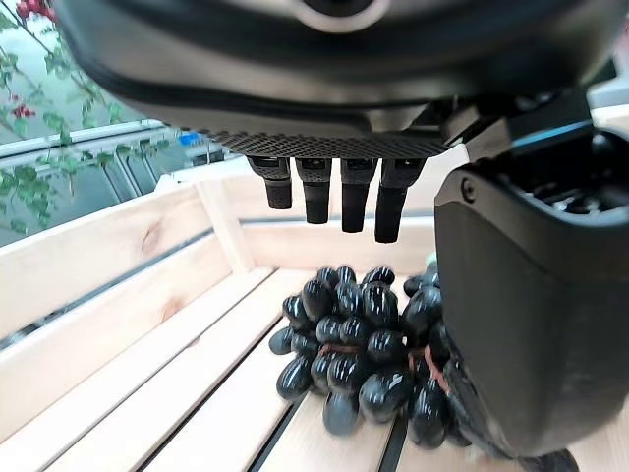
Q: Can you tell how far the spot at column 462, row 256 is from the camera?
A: 74 millimeters
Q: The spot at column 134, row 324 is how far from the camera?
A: 289 millimeters
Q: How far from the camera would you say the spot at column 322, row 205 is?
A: 157 millimeters
